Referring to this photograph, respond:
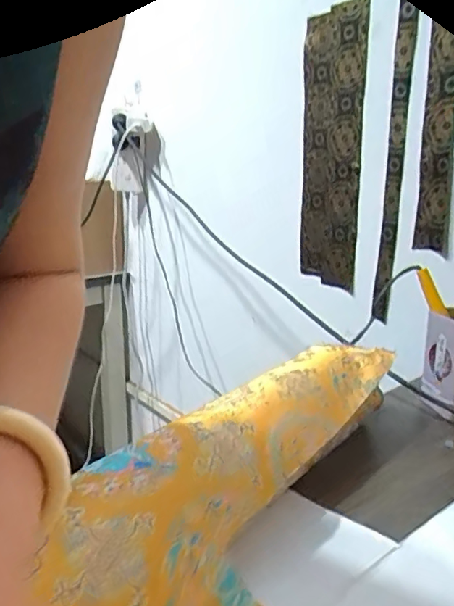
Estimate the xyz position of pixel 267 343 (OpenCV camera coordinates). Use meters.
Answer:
(0.072, 0.071, 0.937)

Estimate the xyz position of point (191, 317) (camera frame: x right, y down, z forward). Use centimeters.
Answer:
(-7.4, 2.9, 110.2)

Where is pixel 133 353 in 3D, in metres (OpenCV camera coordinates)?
(-0.230, 0.124, 1.298)

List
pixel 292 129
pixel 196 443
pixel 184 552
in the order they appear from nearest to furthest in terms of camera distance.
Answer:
pixel 184 552 < pixel 196 443 < pixel 292 129

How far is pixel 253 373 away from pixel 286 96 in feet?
1.569

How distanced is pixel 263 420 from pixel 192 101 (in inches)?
29.77

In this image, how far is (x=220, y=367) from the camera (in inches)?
41.57

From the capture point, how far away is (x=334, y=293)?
796 millimetres

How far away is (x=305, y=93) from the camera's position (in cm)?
80.8

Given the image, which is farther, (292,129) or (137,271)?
(137,271)

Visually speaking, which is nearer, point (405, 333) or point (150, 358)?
point (405, 333)

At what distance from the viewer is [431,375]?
611 mm

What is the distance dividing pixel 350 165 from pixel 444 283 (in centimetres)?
22.1

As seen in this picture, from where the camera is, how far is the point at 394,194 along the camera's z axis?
27.72 inches

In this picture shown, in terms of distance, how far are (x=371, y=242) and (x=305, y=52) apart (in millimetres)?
310

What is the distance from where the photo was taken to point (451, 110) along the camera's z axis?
62.8 cm

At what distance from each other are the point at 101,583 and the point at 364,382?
32.2 centimetres

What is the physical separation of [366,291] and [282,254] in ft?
0.569

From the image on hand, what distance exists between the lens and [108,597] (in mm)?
296

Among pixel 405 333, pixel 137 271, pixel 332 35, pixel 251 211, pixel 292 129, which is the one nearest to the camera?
pixel 405 333

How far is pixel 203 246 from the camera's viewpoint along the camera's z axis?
105.4 cm

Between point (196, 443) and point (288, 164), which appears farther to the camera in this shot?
point (288, 164)

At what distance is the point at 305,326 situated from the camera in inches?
33.03
